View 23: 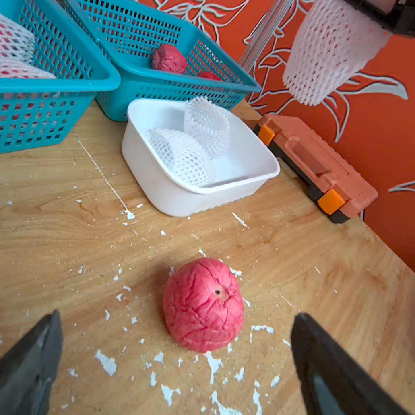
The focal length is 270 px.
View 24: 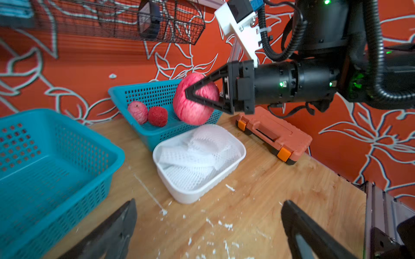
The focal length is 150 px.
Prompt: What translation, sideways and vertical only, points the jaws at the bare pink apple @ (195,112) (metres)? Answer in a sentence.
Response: In the plane normal to the approach direction, the tool must move to align with the bare pink apple @ (195,112) by 0.023 m to the left and 0.000 m up.

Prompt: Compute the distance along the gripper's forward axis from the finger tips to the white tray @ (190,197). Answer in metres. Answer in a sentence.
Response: The approach-axis offset between the TCP and the white tray @ (190,197) is 0.147 m.

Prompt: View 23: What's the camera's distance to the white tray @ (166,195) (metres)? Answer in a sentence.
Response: From where the picture was taken, the white tray @ (166,195) is about 0.313 m away.

